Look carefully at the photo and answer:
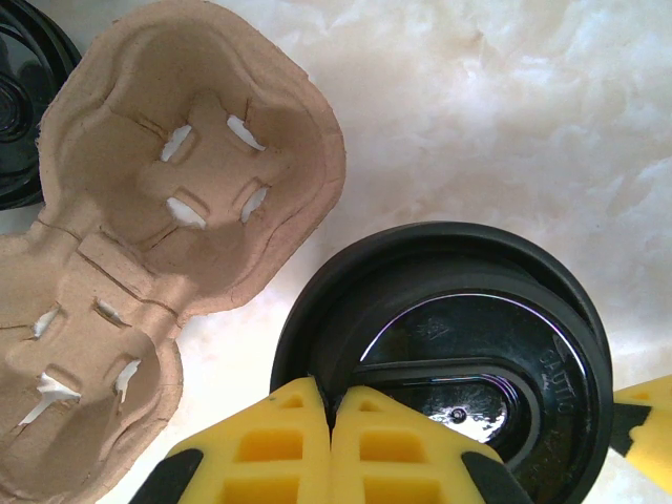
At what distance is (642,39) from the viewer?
0.21 meters

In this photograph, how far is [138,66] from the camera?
0.524ft

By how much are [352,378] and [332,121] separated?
0.10 meters

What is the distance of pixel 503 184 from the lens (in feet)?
0.69

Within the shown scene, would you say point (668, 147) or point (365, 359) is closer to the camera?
point (365, 359)

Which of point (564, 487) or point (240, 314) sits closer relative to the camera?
point (564, 487)

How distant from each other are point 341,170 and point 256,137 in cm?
5.6

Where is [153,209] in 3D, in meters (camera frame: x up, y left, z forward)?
(0.022, 0.084, 0.197)

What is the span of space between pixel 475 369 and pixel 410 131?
14.2cm

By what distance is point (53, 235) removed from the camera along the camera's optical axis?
16.3cm

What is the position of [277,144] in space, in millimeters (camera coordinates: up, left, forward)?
(52, 24, 193)

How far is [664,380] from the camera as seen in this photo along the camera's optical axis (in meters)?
0.15

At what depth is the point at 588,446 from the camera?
0.318 feet

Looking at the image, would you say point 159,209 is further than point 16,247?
Yes

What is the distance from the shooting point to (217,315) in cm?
20.9

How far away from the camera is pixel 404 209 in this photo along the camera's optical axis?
0.21 m

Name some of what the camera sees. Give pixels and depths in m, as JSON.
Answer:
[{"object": "brown pulp carrier", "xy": [179, 210], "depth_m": 0.203}]
